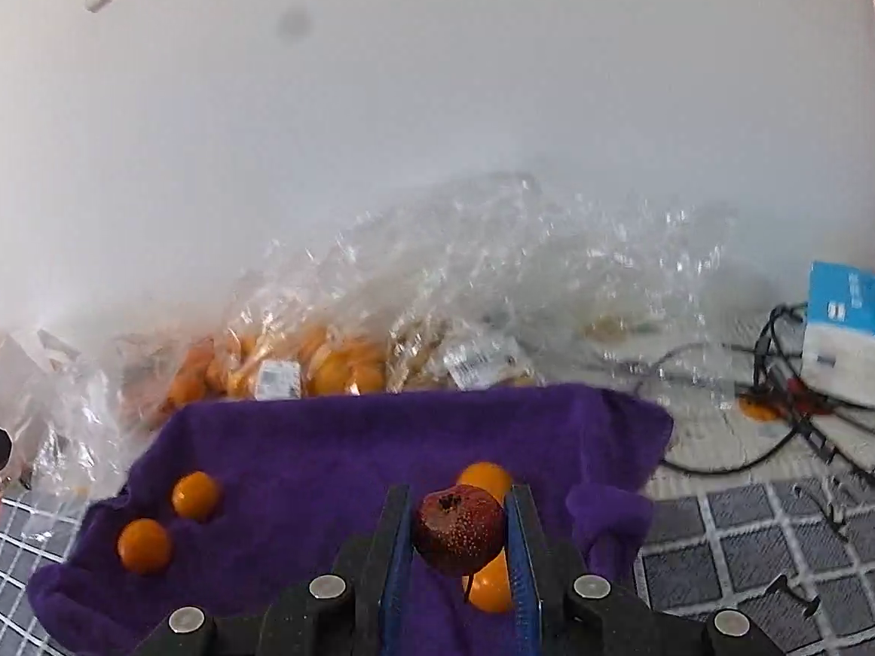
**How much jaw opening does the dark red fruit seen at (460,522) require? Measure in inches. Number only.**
0.9

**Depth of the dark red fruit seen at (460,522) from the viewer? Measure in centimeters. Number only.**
10.5

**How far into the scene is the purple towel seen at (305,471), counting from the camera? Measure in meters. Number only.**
0.305

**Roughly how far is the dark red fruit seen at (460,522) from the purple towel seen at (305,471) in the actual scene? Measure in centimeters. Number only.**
22.9

